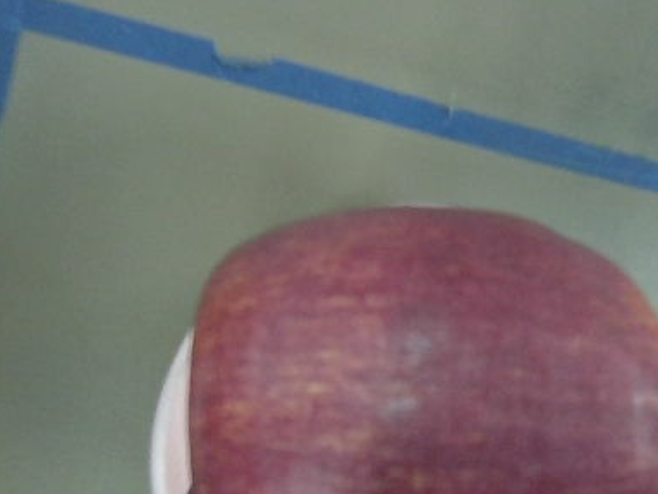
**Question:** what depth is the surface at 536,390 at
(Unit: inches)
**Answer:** 3.8

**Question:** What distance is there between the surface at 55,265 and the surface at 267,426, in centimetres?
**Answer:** 14.8

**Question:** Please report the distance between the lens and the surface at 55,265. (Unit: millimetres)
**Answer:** 228

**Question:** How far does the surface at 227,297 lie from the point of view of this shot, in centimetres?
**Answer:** 11.1

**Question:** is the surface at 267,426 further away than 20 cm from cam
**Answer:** no

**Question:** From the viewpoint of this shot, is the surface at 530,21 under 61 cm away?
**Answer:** yes

